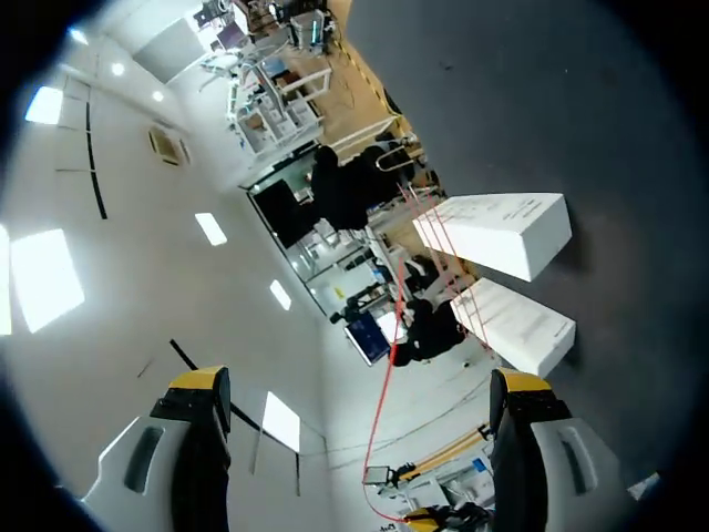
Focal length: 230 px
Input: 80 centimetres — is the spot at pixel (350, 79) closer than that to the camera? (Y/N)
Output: N.
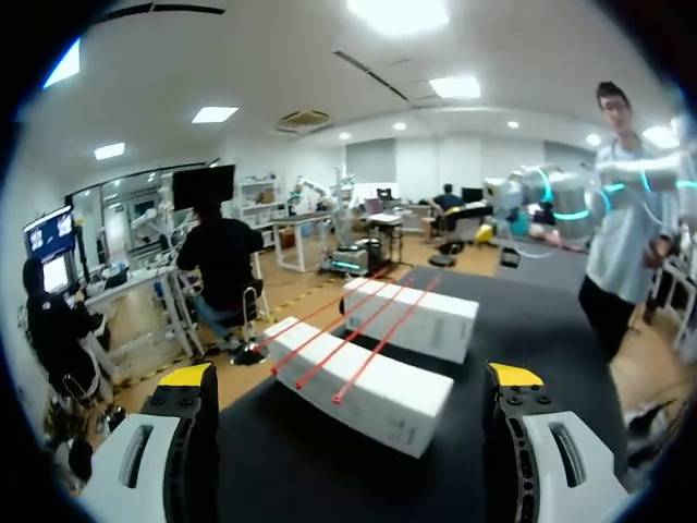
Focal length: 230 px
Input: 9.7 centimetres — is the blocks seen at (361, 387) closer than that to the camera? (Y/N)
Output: N.
